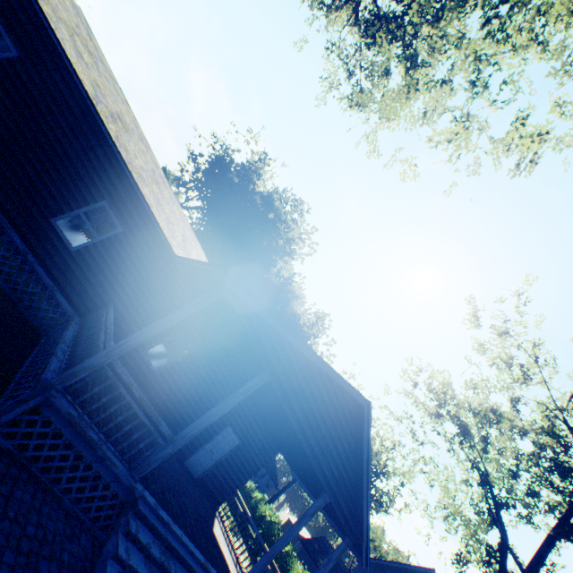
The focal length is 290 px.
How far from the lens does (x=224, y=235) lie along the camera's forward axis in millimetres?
47250

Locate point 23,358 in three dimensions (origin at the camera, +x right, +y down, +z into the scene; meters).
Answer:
(-6.44, 1.77, 7.02)

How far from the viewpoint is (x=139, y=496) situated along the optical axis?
19.1 feet

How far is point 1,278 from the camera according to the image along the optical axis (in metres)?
8.43

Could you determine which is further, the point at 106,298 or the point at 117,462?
the point at 106,298

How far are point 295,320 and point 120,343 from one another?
39.9m

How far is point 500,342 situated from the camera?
16297mm

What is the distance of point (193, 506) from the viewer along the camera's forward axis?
30.5 feet

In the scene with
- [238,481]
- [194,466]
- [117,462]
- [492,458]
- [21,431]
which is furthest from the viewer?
[492,458]

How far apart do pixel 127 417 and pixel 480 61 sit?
1796cm

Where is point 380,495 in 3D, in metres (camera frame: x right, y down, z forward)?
(14.33, 31.72, 43.47)

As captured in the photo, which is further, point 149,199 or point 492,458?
point 492,458

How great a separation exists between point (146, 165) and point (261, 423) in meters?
12.0

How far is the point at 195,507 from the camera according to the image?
9422 mm

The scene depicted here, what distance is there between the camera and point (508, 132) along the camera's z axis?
8.38 meters

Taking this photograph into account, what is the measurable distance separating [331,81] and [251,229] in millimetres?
29530

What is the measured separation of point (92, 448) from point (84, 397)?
1.07 metres

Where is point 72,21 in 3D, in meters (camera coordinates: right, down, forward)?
(-6.96, -8.59, 9.30)

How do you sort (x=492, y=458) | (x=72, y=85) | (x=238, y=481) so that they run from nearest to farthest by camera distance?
(x=72, y=85), (x=238, y=481), (x=492, y=458)

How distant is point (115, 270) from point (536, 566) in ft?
73.0

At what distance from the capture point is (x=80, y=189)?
872 cm

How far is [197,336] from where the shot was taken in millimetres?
11203

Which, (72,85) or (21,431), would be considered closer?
(21,431)
